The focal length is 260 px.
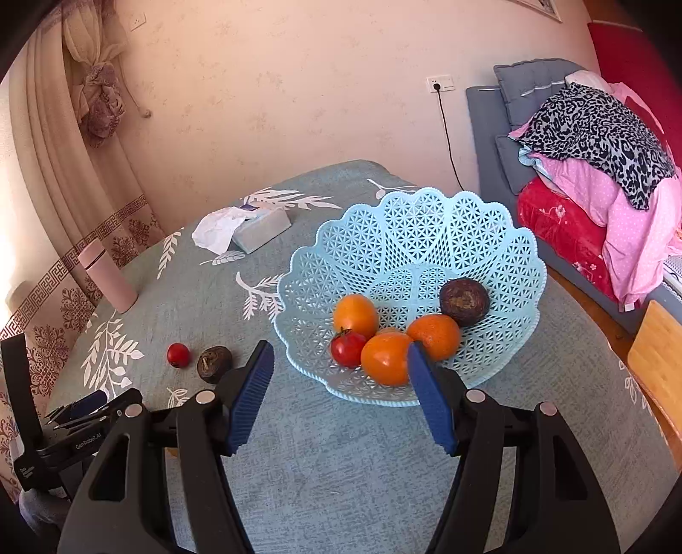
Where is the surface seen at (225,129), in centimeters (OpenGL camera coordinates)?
(-47.5, 63.8, -90.9)

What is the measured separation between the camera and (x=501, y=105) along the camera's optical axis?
38.61 inches

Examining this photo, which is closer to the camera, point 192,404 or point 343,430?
point 192,404

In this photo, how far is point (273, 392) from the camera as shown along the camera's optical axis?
20.4 centimetres

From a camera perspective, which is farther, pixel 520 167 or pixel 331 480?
pixel 520 167

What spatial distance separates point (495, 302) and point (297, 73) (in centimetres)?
116.2

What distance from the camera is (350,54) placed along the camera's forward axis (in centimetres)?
84.9

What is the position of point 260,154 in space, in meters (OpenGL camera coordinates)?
(-0.333, 0.541, -1.011)

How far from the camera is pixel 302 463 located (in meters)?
0.148

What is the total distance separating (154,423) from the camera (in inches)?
2.39

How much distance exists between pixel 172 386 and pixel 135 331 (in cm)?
18.4

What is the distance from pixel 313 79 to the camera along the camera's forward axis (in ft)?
2.901

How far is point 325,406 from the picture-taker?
0.599ft

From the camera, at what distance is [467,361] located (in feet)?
0.507

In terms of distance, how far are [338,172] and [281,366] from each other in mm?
443

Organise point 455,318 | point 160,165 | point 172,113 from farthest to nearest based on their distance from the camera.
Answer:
point 160,165
point 172,113
point 455,318

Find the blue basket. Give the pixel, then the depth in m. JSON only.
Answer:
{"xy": [408, 230], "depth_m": 0.269}

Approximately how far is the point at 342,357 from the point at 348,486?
3.58 inches
